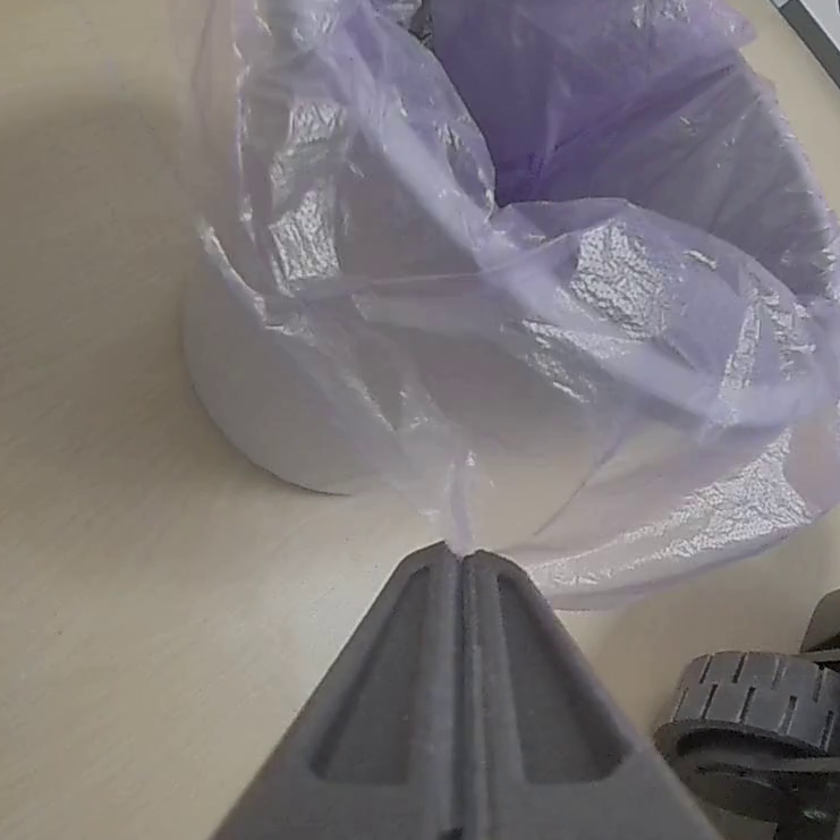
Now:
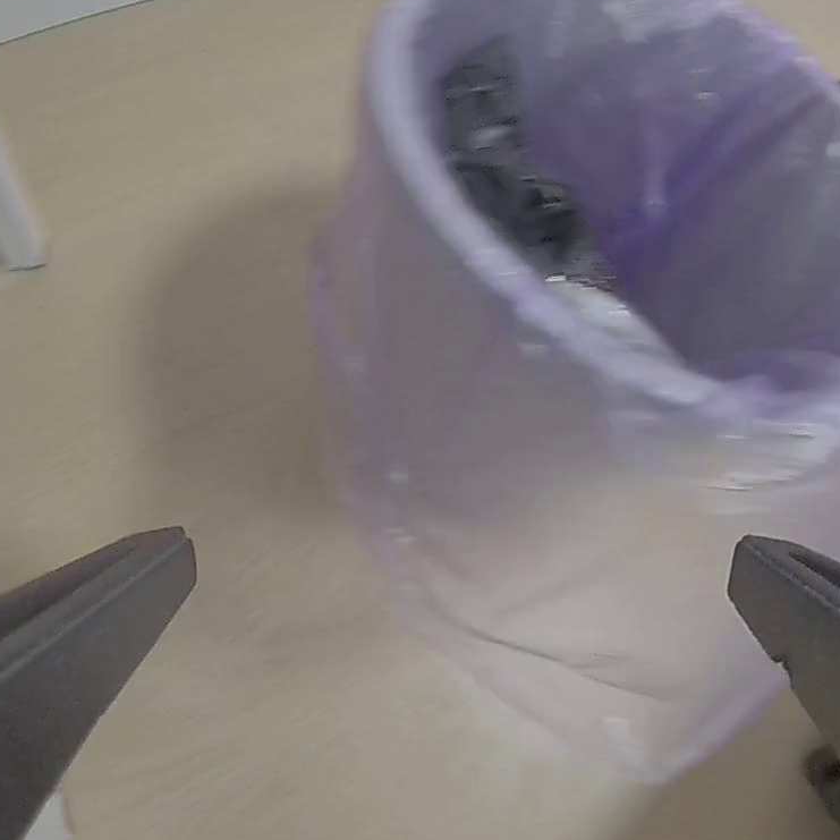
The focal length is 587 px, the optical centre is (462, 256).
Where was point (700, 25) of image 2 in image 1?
out of view
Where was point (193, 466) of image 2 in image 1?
out of view
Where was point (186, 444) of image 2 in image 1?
out of view
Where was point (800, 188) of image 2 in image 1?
[696, 156]
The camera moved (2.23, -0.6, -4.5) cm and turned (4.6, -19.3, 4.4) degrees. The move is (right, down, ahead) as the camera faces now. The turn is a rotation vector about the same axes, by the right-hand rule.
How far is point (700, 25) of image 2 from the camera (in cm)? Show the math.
Match in image 1: out of view, so can't triangulate
Depth by eye ≈ 26.7 cm
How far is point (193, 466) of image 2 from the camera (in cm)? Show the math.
Match in image 1: out of view, so can't triangulate
Depth by eye ≈ 30.5 cm
